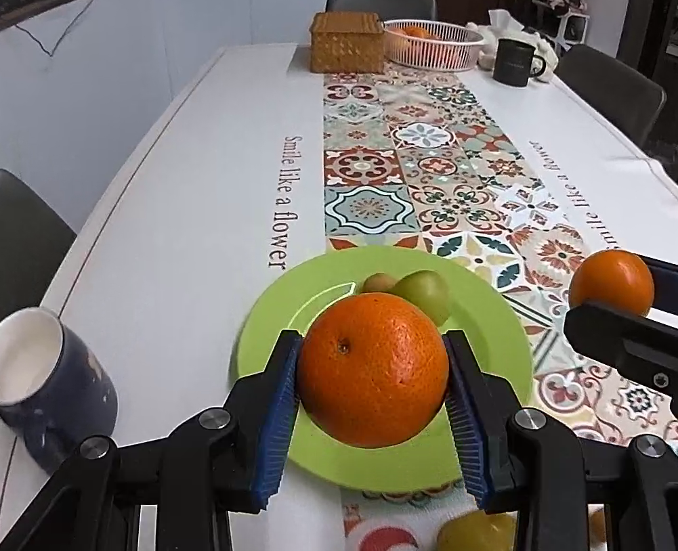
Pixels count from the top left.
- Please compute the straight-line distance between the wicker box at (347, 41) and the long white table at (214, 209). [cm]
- 52.5 centimetres
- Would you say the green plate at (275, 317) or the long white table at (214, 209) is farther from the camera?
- the long white table
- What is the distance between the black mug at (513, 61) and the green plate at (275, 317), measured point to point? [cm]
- 78.8 centimetres
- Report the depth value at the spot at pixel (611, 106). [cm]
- 71.1 centimetres
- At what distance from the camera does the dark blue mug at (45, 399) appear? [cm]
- 19.9 centimetres
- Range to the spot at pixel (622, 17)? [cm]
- 132.4 centimetres
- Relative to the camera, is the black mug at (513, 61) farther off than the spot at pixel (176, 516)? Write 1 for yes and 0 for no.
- 1
